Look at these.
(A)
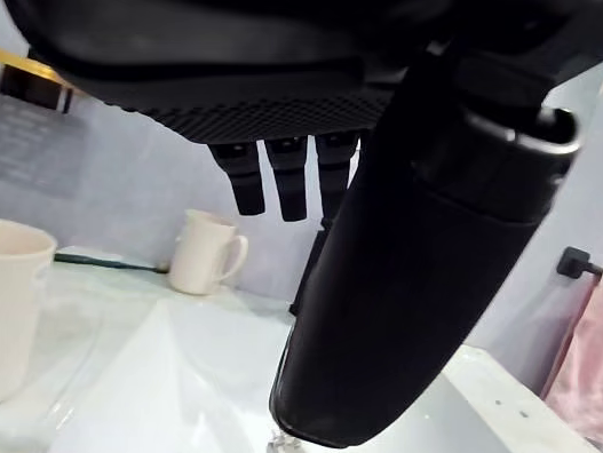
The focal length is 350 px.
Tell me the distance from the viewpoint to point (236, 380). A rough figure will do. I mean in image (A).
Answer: 506 mm.
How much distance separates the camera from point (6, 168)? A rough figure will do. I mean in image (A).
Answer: 572 mm.
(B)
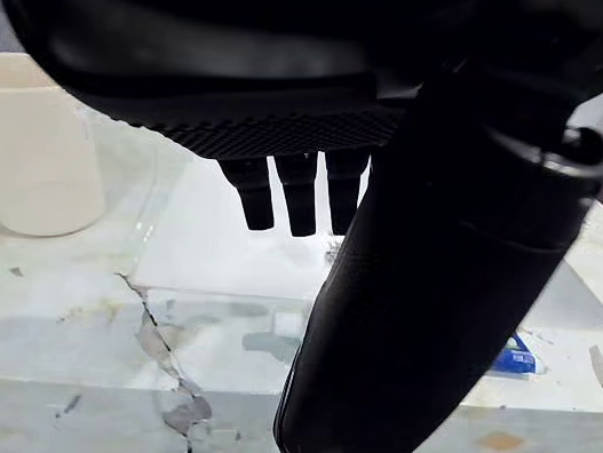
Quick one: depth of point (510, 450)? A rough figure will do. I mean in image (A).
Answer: 347 mm.
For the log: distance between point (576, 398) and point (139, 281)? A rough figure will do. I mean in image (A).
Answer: 850 mm.
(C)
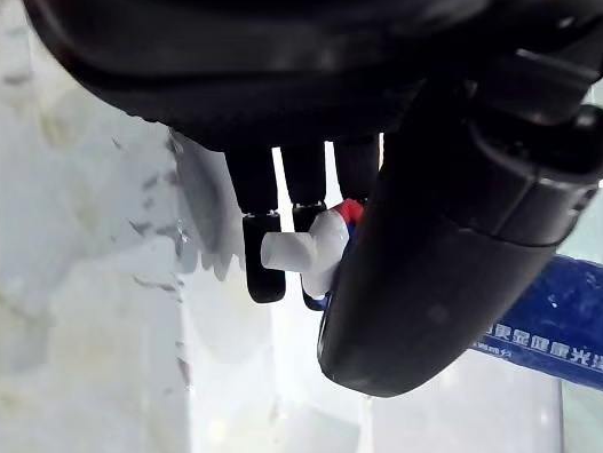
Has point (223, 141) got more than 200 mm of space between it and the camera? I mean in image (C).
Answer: No.
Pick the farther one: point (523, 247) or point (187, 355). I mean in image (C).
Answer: Point (187, 355).
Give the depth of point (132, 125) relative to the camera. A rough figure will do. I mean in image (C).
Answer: 117 mm.
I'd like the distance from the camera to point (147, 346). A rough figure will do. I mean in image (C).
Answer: 112 mm.
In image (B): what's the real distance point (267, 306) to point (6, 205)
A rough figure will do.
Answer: 190 mm.
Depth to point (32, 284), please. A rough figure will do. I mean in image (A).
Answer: 243 mm.
